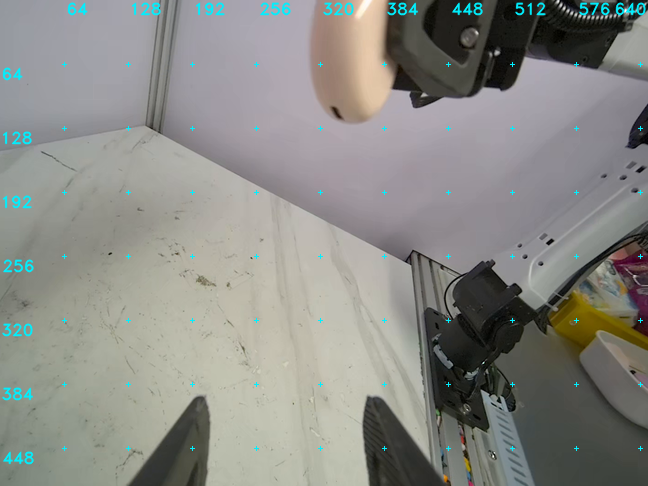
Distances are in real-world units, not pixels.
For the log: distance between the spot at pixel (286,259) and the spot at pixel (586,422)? 0.537 metres
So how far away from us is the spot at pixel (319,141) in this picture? 0.729 metres
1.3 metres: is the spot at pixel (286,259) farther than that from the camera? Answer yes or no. no
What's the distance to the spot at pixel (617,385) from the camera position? 0.599 metres
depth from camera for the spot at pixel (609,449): 0.515 metres
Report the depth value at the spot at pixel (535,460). 0.433 metres
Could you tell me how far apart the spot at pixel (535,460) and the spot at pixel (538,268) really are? 0.235 metres
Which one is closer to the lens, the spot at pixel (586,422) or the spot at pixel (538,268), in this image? the spot at pixel (538,268)
